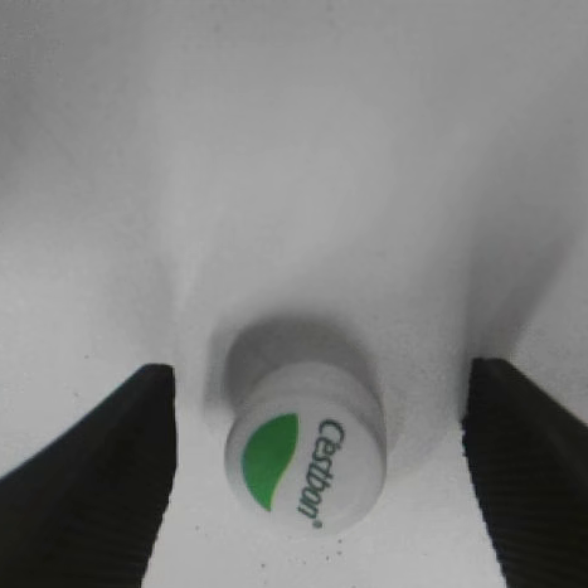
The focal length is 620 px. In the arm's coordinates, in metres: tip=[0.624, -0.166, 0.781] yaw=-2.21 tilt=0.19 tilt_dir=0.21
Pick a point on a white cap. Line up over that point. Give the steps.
White cap: at (305, 450)
Going straight down, the gripper lands at: (323, 408)
Gap right in the picture ~ -0.002 m
Gap up in the picture ~ -0.003 m
Picture right, in the arm's axes = (cos(yaw), sin(yaw)) = (cos(-2.21), sin(-2.21)) = (-0.597, -0.803)
Picture up, in the arm's axes = (-sin(yaw), cos(yaw)) = (0.803, -0.597)
Move = gap right * picture right + gap up * picture up = -0.002 * (-0.597, -0.803) + (-0.003) * (0.803, -0.597) = (-0.001, 0.003) m
Target = tip + move = (0.624, -0.166) + (-0.001, 0.003) = (0.623, -0.163) m
Length of the move = sqrt((-0.001)**2 + 0.003**2) = 0.003 m
Lined up before the move (within 0.02 m)? 0.003 < 0.02, so yes
